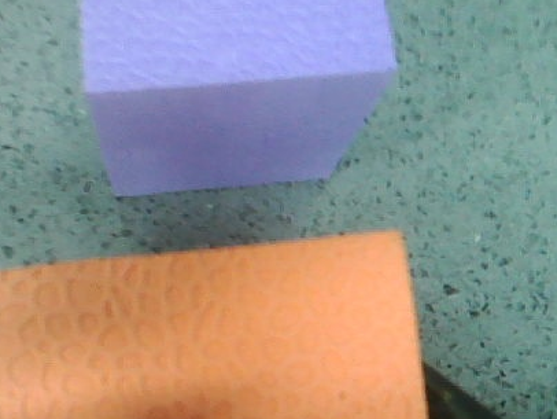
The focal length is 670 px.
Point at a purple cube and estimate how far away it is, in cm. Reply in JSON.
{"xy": [239, 66], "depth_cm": 12.9}
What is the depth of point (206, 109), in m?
0.137
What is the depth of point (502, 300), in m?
0.180
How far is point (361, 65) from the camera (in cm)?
13.0
